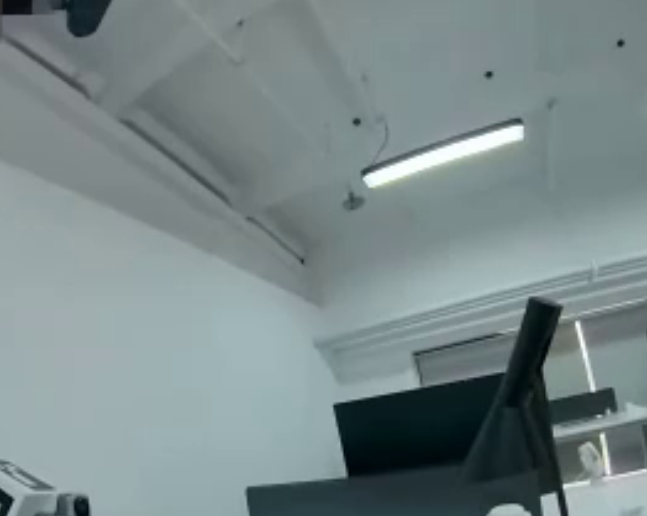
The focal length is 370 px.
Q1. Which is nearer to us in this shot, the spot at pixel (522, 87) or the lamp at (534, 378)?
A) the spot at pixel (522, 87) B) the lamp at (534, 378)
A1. B) the lamp at (534, 378)

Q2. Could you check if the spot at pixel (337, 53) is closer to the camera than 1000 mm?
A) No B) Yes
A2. A) No

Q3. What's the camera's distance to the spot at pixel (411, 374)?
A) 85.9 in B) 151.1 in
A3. B) 151.1 in

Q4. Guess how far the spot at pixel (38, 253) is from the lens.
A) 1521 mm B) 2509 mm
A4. A) 1521 mm

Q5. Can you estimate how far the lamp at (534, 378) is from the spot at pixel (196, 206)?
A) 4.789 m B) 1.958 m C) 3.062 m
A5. C) 3.062 m

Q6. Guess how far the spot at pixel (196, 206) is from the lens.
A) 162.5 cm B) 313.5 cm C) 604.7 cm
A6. B) 313.5 cm

